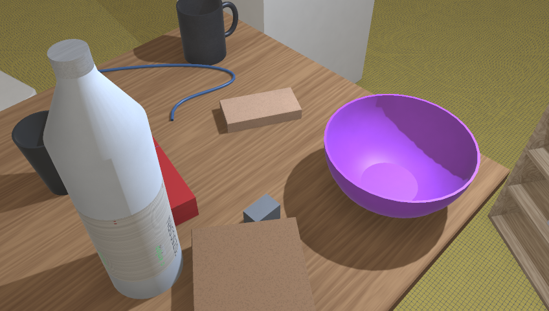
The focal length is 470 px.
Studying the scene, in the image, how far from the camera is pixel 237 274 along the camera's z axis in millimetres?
534

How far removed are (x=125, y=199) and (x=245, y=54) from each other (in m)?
0.527

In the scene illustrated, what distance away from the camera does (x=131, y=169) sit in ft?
1.345

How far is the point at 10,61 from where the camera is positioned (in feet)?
7.863

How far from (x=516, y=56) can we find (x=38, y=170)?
2457mm

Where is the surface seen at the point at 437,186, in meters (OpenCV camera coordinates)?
(0.223, 0.043, 0.649)

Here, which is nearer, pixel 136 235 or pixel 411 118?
pixel 136 235

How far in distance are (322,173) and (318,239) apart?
11.4cm

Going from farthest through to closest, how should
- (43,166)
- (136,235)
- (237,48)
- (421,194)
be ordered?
(237,48)
(421,194)
(43,166)
(136,235)

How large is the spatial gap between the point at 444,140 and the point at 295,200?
0.226 meters

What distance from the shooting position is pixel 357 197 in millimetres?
577

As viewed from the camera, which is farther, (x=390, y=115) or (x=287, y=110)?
(x=287, y=110)

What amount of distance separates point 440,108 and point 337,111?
143 millimetres

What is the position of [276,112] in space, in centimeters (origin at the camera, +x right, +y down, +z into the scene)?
(0.3, -6.8, 74.9)

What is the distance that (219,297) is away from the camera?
51.5 centimetres

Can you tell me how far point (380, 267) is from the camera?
22.88 inches

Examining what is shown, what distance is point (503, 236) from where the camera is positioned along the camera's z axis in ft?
5.449

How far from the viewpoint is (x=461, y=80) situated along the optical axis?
2.297 metres

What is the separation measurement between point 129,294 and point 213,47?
0.466 meters

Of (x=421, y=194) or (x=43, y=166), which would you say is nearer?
(x=43, y=166)

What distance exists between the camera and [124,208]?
434 millimetres

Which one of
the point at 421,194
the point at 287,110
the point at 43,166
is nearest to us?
the point at 43,166

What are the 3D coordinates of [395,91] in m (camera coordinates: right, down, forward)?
(0.574, -0.305, 2.241)
